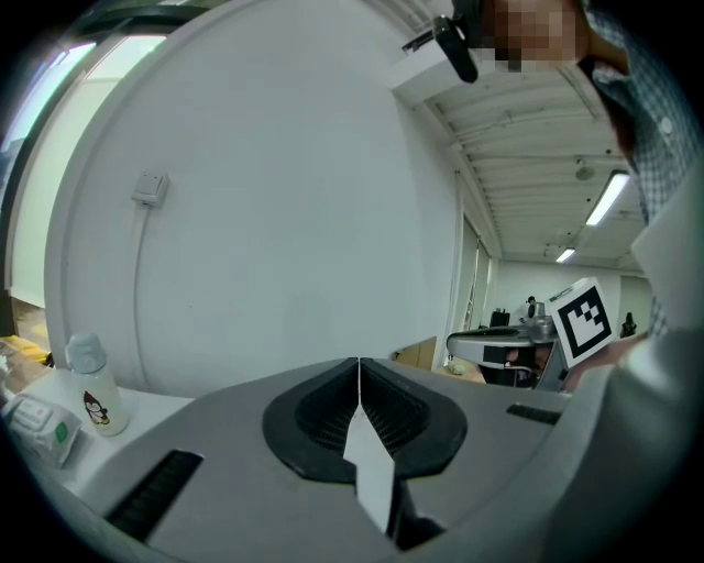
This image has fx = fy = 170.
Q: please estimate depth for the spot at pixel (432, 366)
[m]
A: 1.353 m
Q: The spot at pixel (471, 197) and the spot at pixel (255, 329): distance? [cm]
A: 260.6 cm
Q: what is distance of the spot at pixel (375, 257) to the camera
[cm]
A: 74.0 cm
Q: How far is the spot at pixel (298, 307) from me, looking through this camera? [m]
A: 0.532 m
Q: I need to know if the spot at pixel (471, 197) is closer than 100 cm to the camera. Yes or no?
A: No
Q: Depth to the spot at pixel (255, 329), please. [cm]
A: 44.8 cm
